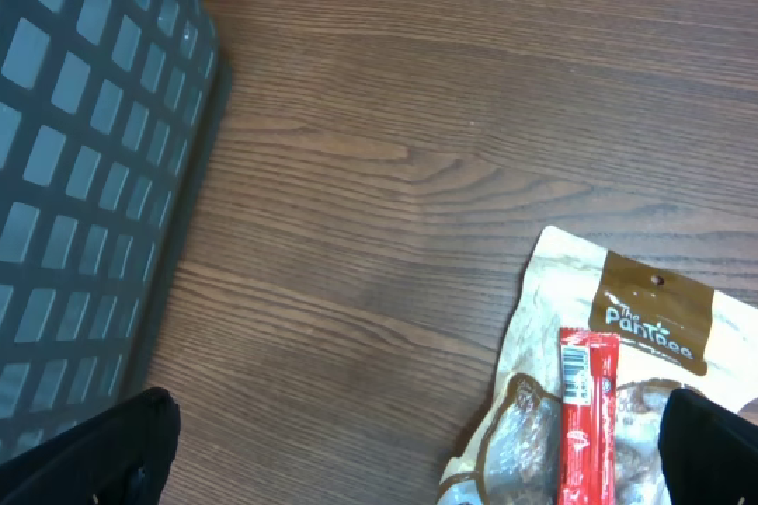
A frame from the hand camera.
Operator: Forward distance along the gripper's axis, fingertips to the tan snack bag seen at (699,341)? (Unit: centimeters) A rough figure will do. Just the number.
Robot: 15
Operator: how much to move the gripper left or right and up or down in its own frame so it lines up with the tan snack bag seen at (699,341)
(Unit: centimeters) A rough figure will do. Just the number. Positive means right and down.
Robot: [17, 9]
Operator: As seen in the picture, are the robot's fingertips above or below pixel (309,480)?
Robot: above
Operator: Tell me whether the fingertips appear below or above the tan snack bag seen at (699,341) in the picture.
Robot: below
